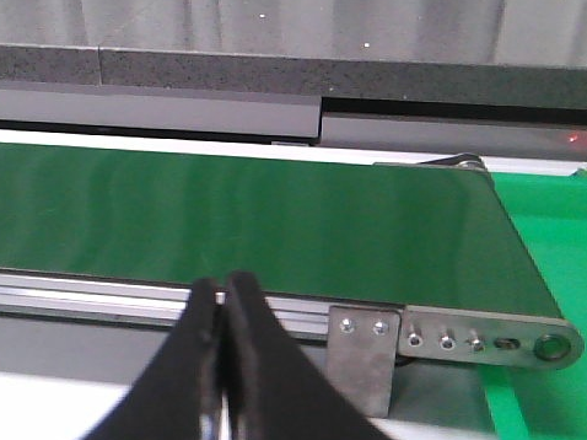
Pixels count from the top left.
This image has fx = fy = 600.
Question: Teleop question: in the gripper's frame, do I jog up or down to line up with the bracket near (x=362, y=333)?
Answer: The gripper should go down.

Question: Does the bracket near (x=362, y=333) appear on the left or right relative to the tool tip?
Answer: The bracket near (x=362, y=333)? right.

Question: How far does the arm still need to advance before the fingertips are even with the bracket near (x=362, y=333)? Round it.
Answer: The bracket near (x=362, y=333) is 6 in ahead.

